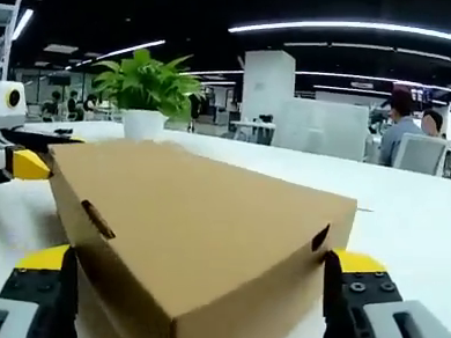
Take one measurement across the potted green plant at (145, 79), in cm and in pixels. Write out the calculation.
Real size ≈ 28.4 cm
Edge pixels: (136, 51), (161, 131)
Size in pixels = sqrt((161 - 136)^2 + (131 - 51)^2) = 84 px
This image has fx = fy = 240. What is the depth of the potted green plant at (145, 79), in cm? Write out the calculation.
Depth = focal length * real size / size in pixels = 240 * 28.4 / 84 = 81.1 cm
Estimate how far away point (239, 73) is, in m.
5.09
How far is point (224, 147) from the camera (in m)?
0.97
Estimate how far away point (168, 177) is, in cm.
17.8
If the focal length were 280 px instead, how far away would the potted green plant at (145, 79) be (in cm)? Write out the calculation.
Depth = focal length * real size / size in pixels = 280 * 28.4 / 84 = 94.7 cm
